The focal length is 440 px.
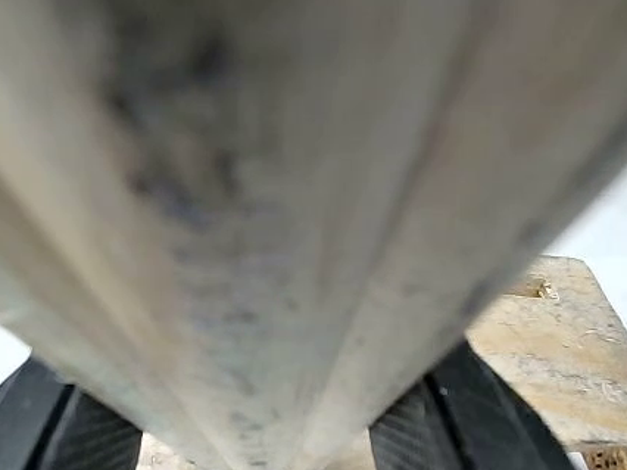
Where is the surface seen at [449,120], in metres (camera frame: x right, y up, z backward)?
(0.011, 0.009, -0.038)

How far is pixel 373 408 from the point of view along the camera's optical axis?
72 millimetres

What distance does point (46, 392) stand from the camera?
5.8 cm

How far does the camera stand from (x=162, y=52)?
0.034 meters

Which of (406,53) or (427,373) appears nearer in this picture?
(406,53)

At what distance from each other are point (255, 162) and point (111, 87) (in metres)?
0.013

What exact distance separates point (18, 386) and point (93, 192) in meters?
0.040

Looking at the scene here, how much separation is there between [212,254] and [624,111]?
37mm

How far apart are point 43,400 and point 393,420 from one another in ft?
0.173

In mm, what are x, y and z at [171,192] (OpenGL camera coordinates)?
(-12, 4, -37)

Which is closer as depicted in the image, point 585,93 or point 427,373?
point 585,93

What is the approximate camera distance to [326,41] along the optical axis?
3.5 centimetres

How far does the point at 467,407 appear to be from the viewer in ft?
0.202

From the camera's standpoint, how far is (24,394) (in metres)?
0.057

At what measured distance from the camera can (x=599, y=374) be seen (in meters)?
0.167

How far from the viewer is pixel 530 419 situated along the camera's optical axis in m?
0.062

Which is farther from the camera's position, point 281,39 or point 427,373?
point 427,373

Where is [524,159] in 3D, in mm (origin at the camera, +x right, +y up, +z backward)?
(18, 6, -41)

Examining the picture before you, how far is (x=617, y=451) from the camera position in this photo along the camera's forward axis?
150 mm

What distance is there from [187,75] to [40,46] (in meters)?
0.011
